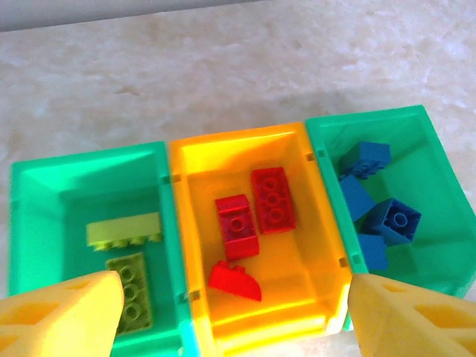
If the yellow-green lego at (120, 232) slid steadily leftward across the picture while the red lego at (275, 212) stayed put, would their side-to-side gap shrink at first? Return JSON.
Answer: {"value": "no"}
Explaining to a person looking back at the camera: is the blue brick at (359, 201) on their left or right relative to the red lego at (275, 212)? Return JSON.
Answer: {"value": "left"}
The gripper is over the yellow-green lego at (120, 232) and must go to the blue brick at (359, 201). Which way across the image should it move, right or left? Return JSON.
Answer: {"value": "right"}
